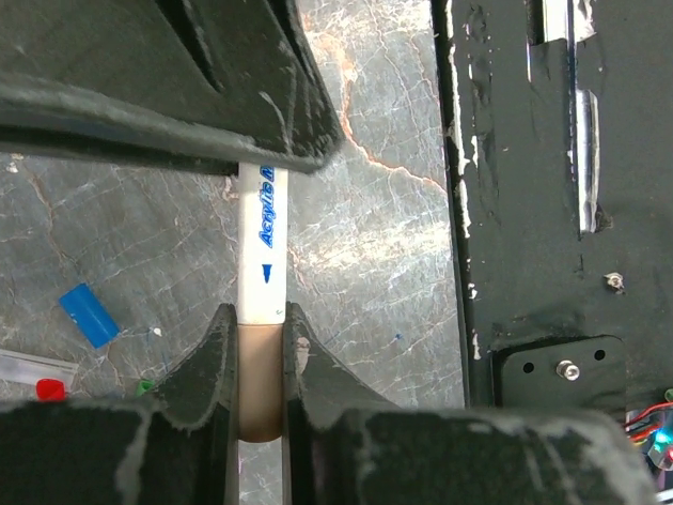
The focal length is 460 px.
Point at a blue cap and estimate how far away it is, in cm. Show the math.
Location: (83, 308)
Edges: (70, 291), (109, 342)
Apparent size = √((109 - 70)² + (342 - 291)²) = 64 px
True size ≈ 3.1 cm
Distance = focal length · true size / apparent size = 460 · 3.1 / 64 = 22.3 cm
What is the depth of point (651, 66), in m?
0.227
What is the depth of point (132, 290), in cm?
23.6
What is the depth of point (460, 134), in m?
0.231
